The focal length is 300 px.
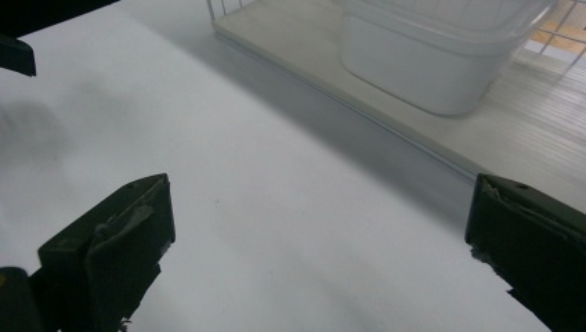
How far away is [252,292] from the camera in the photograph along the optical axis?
0.169 m

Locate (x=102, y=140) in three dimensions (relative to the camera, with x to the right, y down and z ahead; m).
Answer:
(-0.155, -0.021, 0.245)

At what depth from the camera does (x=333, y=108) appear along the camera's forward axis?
0.255 meters

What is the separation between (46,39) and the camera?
0.344 metres

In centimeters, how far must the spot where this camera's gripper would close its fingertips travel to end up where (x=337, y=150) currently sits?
11.9

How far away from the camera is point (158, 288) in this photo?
6.76 inches

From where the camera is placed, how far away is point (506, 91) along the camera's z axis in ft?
0.775

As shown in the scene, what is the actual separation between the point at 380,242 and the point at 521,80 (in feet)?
0.616

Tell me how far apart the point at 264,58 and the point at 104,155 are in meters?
0.170

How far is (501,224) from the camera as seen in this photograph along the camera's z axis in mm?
76

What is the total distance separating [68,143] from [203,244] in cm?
15.6

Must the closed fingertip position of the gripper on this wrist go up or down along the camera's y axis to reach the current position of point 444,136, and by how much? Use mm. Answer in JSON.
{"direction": "up", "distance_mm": 27}

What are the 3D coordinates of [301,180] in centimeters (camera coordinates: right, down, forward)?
(0.7, 1.0, 21.2)

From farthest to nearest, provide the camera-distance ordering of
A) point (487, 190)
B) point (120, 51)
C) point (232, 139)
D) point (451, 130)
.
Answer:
point (120, 51), point (232, 139), point (451, 130), point (487, 190)

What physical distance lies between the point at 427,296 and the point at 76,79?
0.354m

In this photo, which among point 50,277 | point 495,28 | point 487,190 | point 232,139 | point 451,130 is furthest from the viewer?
point 232,139

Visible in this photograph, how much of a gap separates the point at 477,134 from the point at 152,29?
35.3cm

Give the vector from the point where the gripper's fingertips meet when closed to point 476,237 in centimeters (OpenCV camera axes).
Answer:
(4.3, 1.4, -2.9)

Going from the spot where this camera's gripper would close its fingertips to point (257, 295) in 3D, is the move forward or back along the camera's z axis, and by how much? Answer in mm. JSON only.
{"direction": "forward", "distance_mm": 55}

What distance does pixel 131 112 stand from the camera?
0.864 ft

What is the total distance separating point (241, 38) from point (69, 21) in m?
0.238

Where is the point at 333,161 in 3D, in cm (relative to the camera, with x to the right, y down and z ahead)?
(3.0, -0.3, 22.2)

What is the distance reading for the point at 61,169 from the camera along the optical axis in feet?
0.749

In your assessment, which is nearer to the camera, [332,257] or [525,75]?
[332,257]

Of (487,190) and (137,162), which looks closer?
(487,190)

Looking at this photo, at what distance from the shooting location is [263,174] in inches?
8.55
